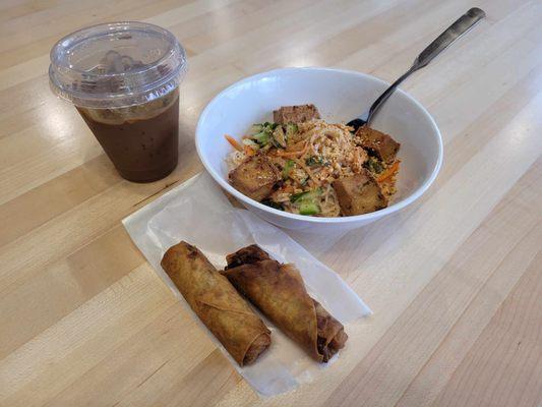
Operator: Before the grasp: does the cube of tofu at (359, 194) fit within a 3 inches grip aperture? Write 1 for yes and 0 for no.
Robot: 1
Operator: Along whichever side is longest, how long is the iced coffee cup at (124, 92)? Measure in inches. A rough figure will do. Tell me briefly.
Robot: I'd put the iced coffee cup at (124, 92) at 5 inches.
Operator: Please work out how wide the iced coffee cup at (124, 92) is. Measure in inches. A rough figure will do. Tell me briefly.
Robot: Maybe 3 inches.
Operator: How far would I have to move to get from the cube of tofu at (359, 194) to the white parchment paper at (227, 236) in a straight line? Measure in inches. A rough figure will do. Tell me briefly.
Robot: Best guess: 4 inches.
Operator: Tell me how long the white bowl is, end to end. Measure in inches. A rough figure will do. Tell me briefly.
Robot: Estimated 8 inches.
